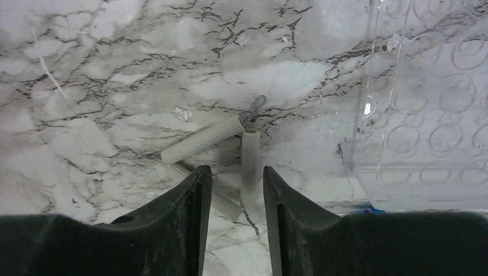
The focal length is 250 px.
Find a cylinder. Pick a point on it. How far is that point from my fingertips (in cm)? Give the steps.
Where the fingertips would meet: pixel (236, 171), depth: about 14.9 cm
Cylinder: pixel (228, 127), depth: about 15.0 cm
Forward = object depth - fingertip depth = 15.0 - 14.9 = 0.1 cm
Right of the fingertips: about -0.5 cm
Down from the fingertips: about -2.6 cm
Total distance = sqrt(forward^2 + right^2 + down^2) = sqrt(0.1^2 + (-0.5)^2 + (-2.6)^2) = 2.6 cm
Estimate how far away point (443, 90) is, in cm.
13.6
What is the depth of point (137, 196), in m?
0.18
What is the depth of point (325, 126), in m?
0.15
